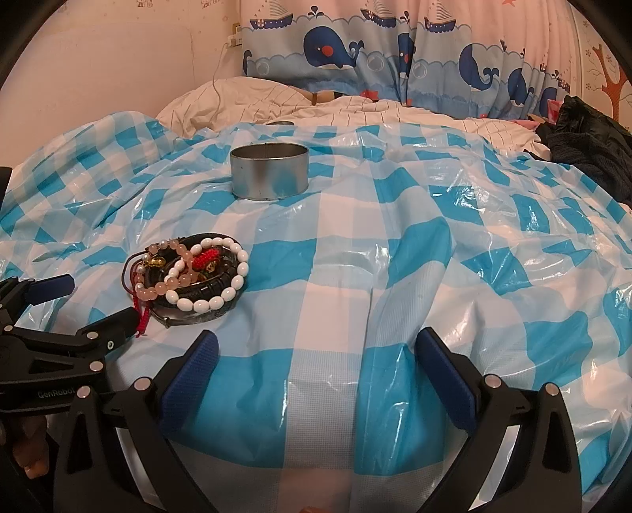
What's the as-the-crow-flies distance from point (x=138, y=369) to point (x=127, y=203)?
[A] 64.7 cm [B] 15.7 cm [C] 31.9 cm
C
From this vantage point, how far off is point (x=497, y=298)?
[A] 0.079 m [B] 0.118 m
B
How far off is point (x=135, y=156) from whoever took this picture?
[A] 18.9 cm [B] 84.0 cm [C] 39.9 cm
C
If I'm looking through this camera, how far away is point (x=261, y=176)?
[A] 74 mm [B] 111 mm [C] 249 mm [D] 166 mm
C
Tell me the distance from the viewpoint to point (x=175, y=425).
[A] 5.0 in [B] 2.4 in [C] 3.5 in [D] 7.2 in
B
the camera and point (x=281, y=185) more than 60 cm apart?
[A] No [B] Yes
A
